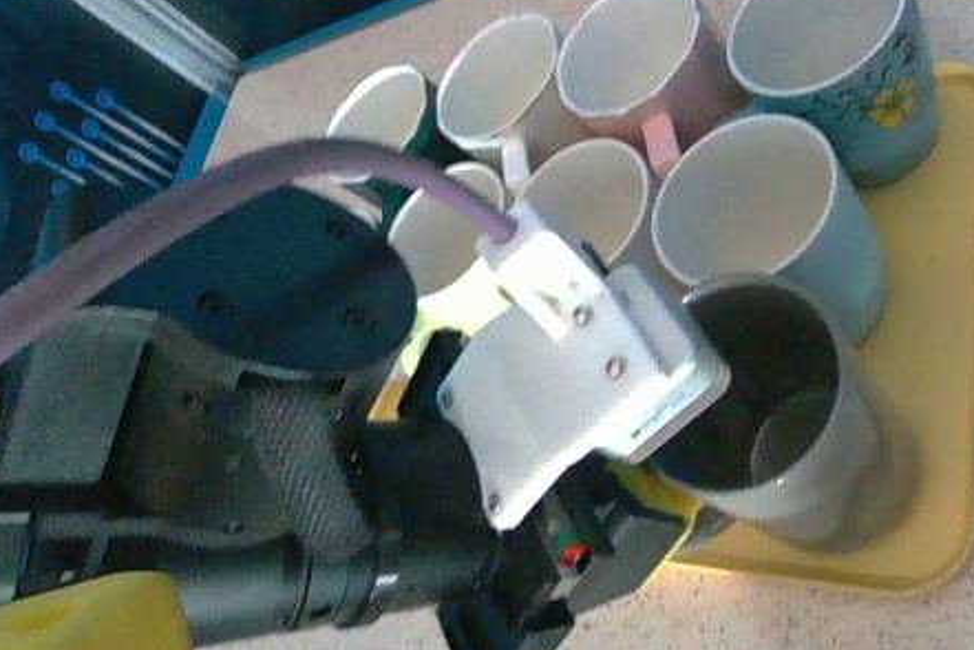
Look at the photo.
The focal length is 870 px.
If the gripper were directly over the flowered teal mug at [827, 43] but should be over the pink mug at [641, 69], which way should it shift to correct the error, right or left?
left

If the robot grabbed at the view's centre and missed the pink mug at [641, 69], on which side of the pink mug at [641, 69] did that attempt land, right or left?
left

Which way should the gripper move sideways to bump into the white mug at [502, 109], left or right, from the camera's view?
left

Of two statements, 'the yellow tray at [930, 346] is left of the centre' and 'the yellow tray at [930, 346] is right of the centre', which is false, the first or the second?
the first

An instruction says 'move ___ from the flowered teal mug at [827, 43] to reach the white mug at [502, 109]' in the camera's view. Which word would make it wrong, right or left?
right

